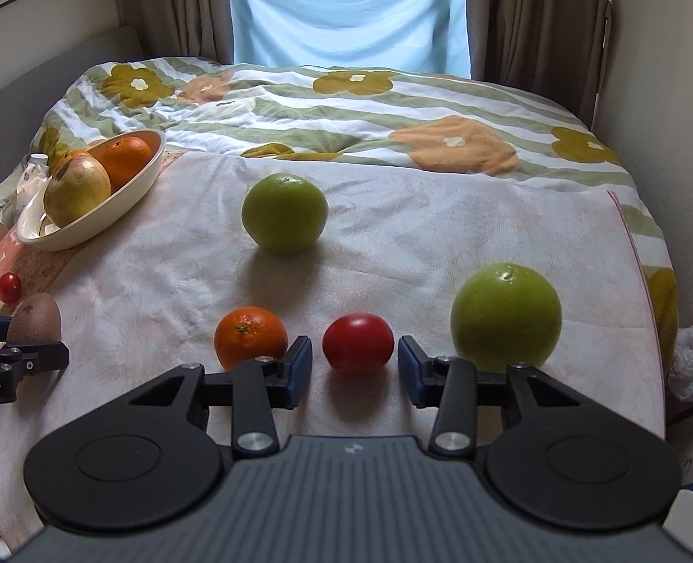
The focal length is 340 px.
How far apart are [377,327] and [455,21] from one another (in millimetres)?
1494

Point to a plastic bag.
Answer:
(688, 361)

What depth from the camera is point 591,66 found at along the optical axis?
786mm

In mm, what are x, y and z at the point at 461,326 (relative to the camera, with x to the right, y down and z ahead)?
(52, 21, 146)

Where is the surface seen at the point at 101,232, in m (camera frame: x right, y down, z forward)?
(-0.227, -0.042, 0.248)

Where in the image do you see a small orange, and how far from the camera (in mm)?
[250,334], 148 mm

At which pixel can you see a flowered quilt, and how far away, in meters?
(348, 109), 0.797 meters

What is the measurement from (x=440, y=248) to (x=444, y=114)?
0.712 meters

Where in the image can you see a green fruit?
(506, 314)

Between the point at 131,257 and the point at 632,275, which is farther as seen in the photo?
the point at 131,257

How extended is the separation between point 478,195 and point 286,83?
3.112 feet

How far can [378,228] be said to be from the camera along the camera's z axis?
0.228m

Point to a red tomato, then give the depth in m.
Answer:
(358, 343), 0.133 m

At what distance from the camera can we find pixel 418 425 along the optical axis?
142 mm

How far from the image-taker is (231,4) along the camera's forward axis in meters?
1.129

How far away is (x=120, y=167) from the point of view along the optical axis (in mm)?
263

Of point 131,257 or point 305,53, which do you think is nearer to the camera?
point 131,257

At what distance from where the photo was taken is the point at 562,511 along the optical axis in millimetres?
35

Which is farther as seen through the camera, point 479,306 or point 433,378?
point 479,306

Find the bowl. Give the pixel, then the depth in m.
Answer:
[136, 185], 0.245 m

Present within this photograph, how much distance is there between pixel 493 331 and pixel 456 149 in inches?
24.24

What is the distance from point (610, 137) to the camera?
0.814 meters

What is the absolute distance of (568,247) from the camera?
204 millimetres
